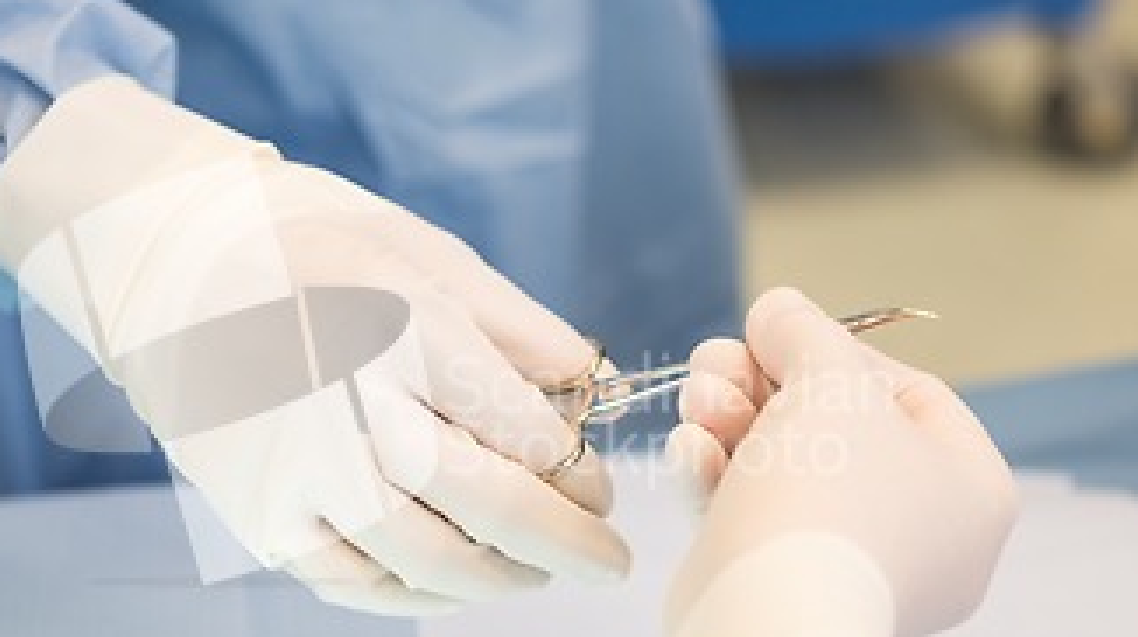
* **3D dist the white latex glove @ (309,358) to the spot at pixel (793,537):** 18.4 centimetres
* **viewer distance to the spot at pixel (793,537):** 92.8 centimetres
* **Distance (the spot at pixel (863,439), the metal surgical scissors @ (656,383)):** 11.1 centimetres
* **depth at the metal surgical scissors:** 105.5 centimetres
